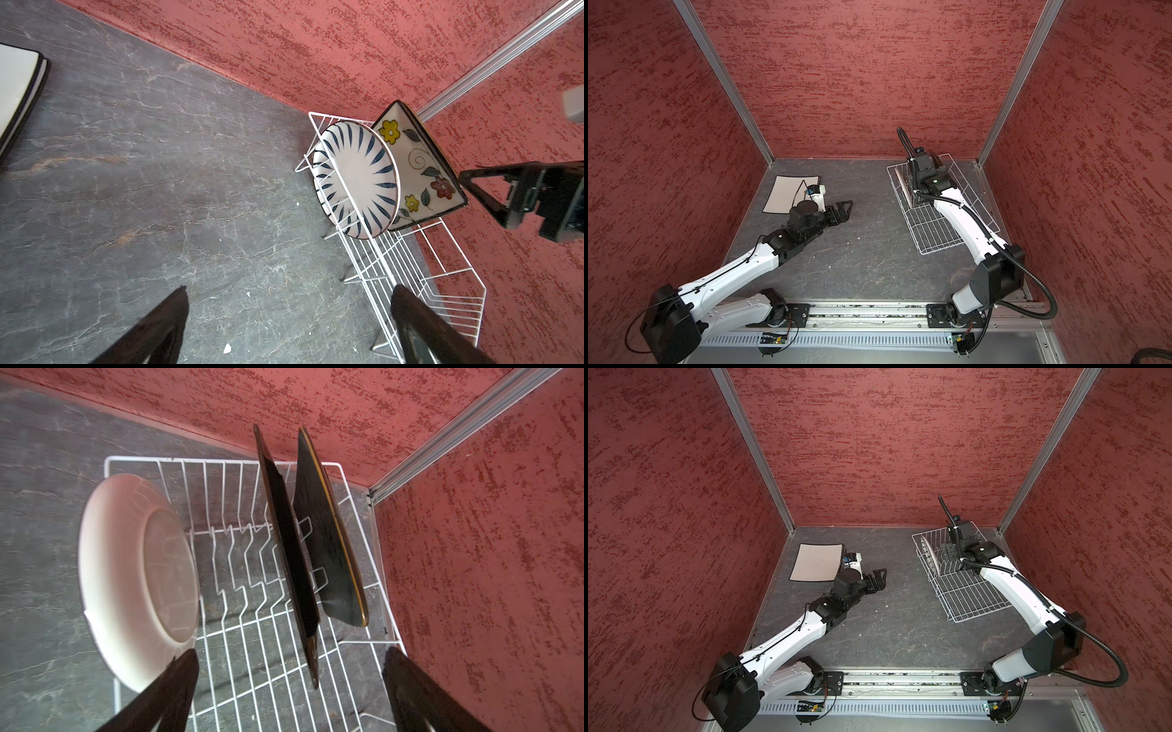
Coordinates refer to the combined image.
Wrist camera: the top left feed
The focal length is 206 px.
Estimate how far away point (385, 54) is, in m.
0.517
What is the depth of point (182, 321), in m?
0.090
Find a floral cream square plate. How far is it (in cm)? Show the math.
Position in the image: (420, 170)
Edge pixels: (381, 113), (430, 218)
Size in pixels = √((430 − 381)² + (218 − 113)²) = 116 px
Real size ≈ 21.7 cm
Distance from the camera = focal length × real size ÷ size in pixels = 206 × 21.7 ÷ 116 = 38.5 cm
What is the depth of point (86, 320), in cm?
19.2
